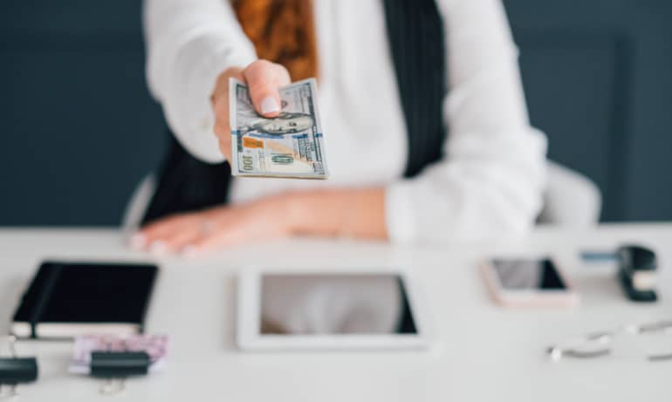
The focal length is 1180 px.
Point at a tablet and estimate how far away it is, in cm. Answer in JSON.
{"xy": [329, 310], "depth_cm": 108.7}
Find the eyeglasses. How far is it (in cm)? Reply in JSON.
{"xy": [607, 339], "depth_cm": 105.8}
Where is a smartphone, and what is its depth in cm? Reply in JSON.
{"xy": [528, 282], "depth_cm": 114.5}
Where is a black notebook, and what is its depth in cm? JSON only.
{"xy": [85, 300], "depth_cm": 107.8}
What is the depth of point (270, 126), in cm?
94.1
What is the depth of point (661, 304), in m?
1.125
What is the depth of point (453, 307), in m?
1.113
